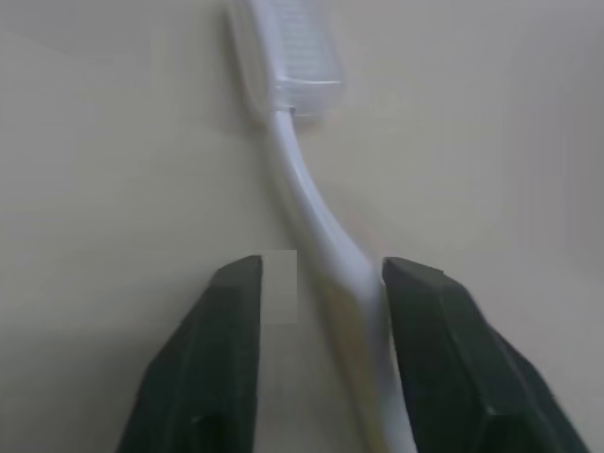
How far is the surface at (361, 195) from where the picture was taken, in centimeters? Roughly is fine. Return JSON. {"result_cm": 11}
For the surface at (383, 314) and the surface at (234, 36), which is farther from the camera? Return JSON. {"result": "surface at (234, 36)"}
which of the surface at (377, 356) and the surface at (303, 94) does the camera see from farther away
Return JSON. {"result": "surface at (303, 94)"}
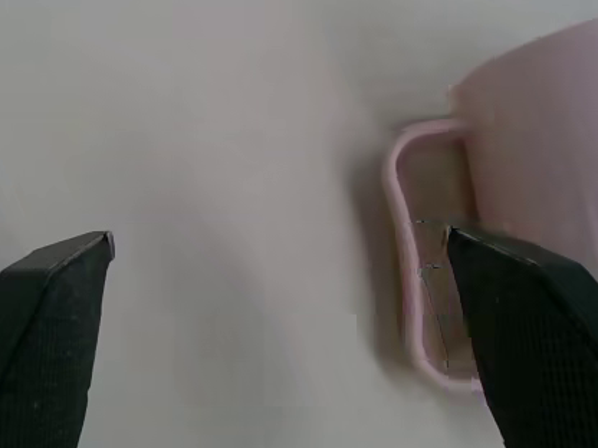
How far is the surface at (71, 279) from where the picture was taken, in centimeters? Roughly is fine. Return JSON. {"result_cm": 8}
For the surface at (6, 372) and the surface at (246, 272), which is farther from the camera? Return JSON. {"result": "surface at (246, 272)"}
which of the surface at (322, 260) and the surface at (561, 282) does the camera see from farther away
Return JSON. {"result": "surface at (322, 260)"}
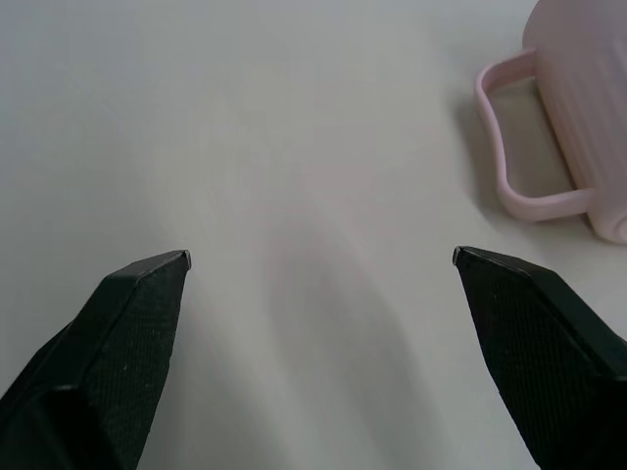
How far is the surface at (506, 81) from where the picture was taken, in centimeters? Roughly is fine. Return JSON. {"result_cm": 19}
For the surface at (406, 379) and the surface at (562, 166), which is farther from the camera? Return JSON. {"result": "surface at (562, 166)"}
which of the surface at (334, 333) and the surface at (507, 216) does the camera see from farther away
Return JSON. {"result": "surface at (507, 216)"}
